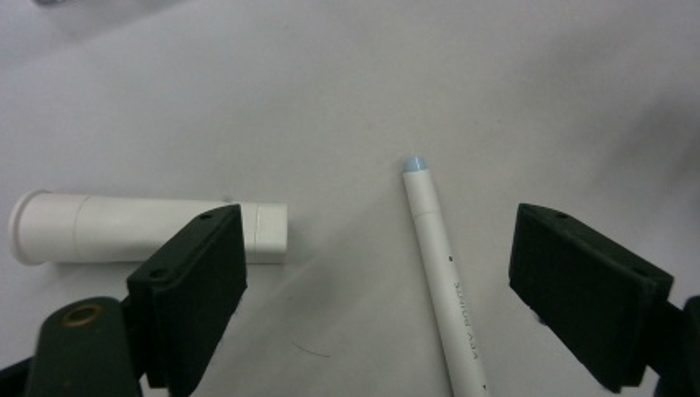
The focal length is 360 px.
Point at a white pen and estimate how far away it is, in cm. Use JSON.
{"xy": [463, 356], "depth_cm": 13.1}
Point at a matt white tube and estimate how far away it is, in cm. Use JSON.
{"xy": [68, 227], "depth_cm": 11.8}
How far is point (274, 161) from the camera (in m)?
0.165
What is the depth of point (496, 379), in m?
0.140
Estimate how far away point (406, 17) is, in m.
0.221
